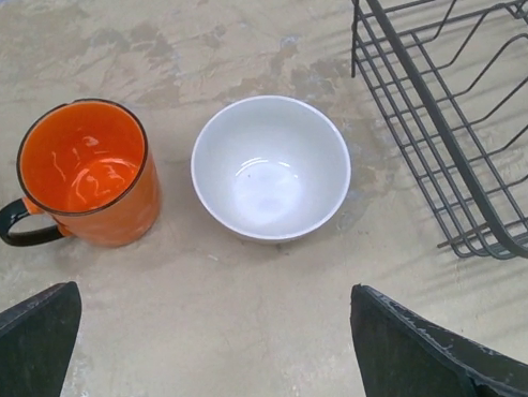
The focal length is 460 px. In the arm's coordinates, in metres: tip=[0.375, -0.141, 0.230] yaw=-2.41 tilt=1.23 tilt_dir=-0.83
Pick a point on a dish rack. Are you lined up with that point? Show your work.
Dish rack: pixel (518, 58)
Where the gripper would land, going straight down: (228, 358)
Error right in the image ≈ 0.274 m
Error up in the image ≈ 0.272 m
Image right, in the arm's axes = (cos(yaw), sin(yaw)) = (cos(-2.41), sin(-2.41)) = (-0.744, -0.668)
Image up, in the arm's axes = (-sin(yaw), cos(yaw)) = (0.668, -0.744)
Move = error right × image right + error up × image up = 0.274 × (-0.744, -0.668) + 0.272 × (0.668, -0.744) = (-0.022, -0.385) m
New position = tip + move = (0.375, -0.141) + (-0.022, -0.385) = (0.353, -0.526) m
Distance to move = √((-0.022)² + (-0.385)²) = 0.386 m
Lined up (within 0.02 m)? 0.386 ≥ 0.02, so no
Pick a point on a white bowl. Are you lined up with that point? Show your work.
White bowl: pixel (269, 165)
Where the gripper would land, going straight down: (228, 358)
Error right in the image ≈ 0.032 m
Error up in the image ≈ 0.151 m
Image right, in the arm's axes = (cos(yaw), sin(yaw)) = (cos(-2.41), sin(-2.41)) = (-0.744, -0.668)
Image up, in the arm's axes = (-sin(yaw), cos(yaw)) = (0.668, -0.744)
Move = error right × image right + error up × image up = 0.032 × (-0.744, -0.668) + 0.151 × (0.668, -0.744) = (0.077, -0.134) m
New position = tip + move = (0.375, -0.141) + (0.077, -0.134) = (0.452, -0.275) m
Distance to move = √(0.077² + (-0.134)²) = 0.155 m
Lined up (within 0.02 m)? 0.155 ≥ 0.02, so no
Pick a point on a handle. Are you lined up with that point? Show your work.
Handle: pixel (14, 211)
Where the gripper would land, going straight down: (228, 358)
Error right in the image ≈ -0.143 m
Error up in the image ≈ 0.085 m
Image right, in the arm's axes = (cos(yaw), sin(yaw)) = (cos(-2.41), sin(-2.41)) = (-0.744, -0.668)
Image up, in the arm's axes = (-sin(yaw), cos(yaw)) = (0.668, -0.744)
Move = error right × image right + error up × image up = -0.143 × (-0.744, -0.668) + 0.085 × (0.668, -0.744) = (0.163, 0.032) m
New position = tip + move = (0.375, -0.141) + (0.163, 0.032) = (0.538, -0.109) m
Distance to move = √(0.163² + 0.032²) = 0.166 m
Lined up (within 0.02 m)? 0.166 ≥ 0.02, so no
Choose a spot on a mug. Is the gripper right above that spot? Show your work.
Mug: pixel (87, 172)
Where the gripper would land, going straight down: (228, 358)
Error right in the image ≈ -0.118 m
Error up in the image ≈ 0.145 m
Image right, in the arm's axes = (cos(yaw), sin(yaw)) = (cos(-2.41), sin(-2.41)) = (-0.744, -0.668)
Image up, in the arm's axes = (-sin(yaw), cos(yaw)) = (0.668, -0.744)
Move = error right × image right + error up × image up = -0.118 × (-0.744, -0.668) + 0.145 × (0.668, -0.744) = (0.185, -0.029) m
New position = tip + move = (0.375, -0.141) + (0.185, -0.029) = (0.560, -0.170) m
Distance to move = √(0.185² + (-0.029)²) = 0.187 m
Lined up (within 0.02 m)? 0.187 ≥ 0.02, so no
